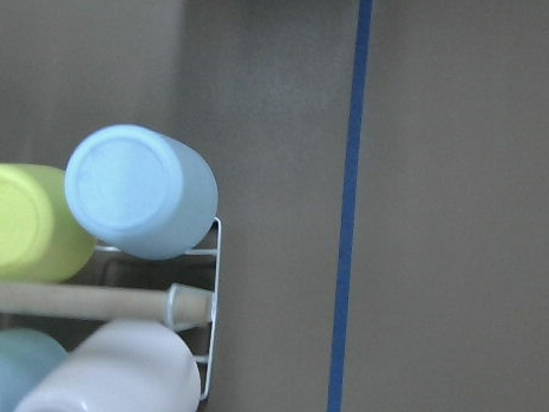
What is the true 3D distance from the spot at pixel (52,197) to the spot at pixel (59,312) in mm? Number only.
61

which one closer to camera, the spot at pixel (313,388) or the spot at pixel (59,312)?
spot at pixel (59,312)

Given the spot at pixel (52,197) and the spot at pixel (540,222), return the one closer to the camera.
spot at pixel (52,197)

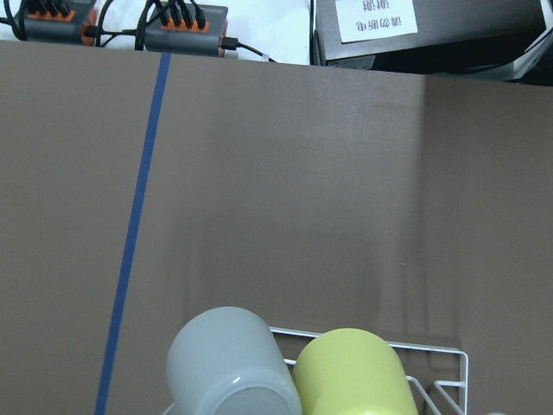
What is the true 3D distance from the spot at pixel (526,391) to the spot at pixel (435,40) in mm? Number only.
338

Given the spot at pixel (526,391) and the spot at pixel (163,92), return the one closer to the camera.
spot at pixel (526,391)

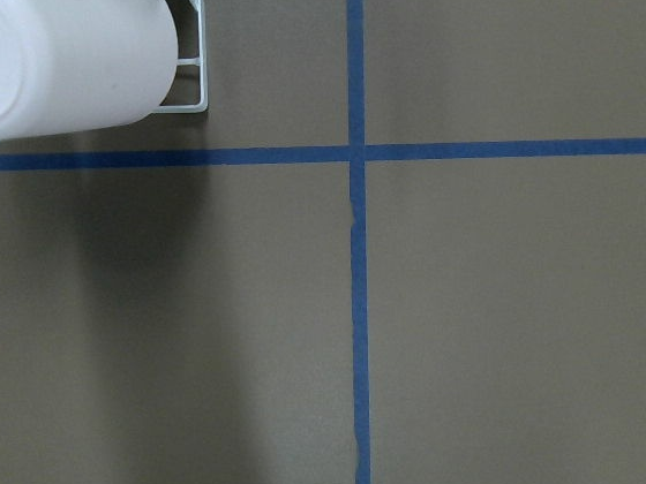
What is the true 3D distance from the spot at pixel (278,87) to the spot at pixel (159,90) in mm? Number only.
105

